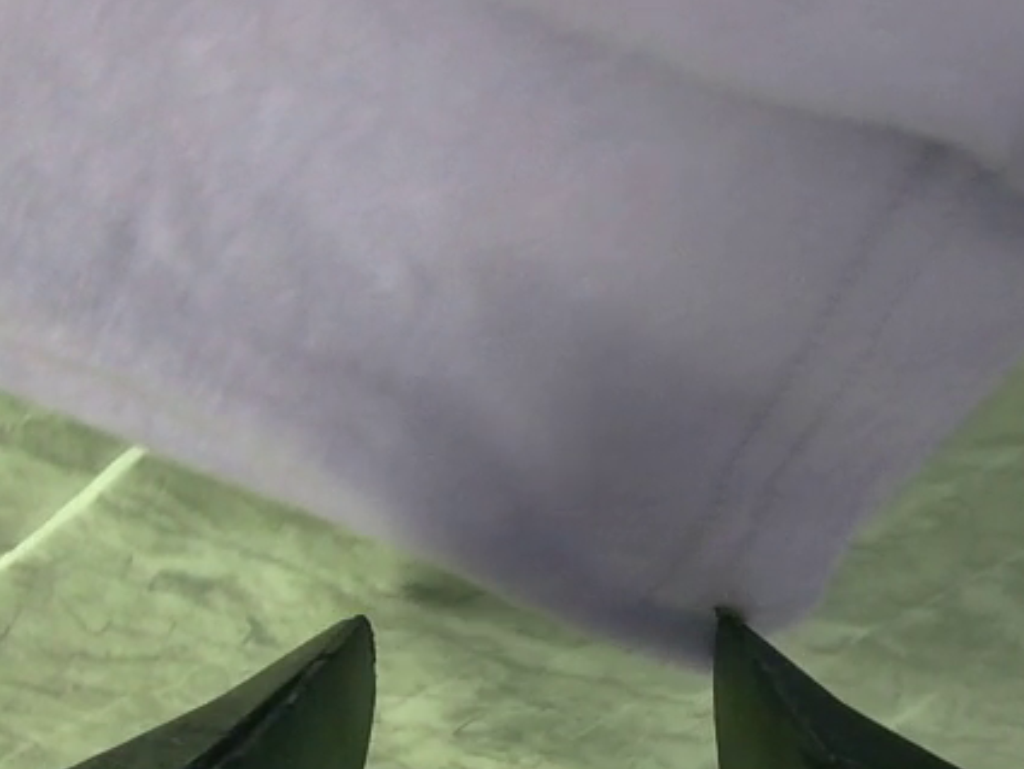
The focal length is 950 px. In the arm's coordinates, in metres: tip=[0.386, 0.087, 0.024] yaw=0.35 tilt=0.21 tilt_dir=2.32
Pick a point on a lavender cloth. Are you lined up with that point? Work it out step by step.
Lavender cloth: pixel (584, 276)
Where the gripper would land: (544, 611)
Gap right in the picture ≈ 0.007 m
Gap up in the picture ≈ 0.058 m
Picture right, in the arm's axes = (cos(yaw), sin(yaw)) = (cos(0.35), sin(0.35)) = (0.939, 0.343)
Picture up, in the arm's axes = (-sin(yaw), cos(yaw)) = (-0.343, 0.939)
Move = gap right × picture right + gap up × picture up = 0.007 × (0.939, 0.343) + 0.058 × (-0.343, 0.939) = (-0.013, 0.057) m
New position = tip + move = (0.386, 0.087) + (-0.013, 0.057) = (0.373, 0.144) m
Length of the move = √((-0.013)² + 0.057²) = 0.058 m
Lined up (within 0.02 m)? 0.058 ≥ 0.02, so no
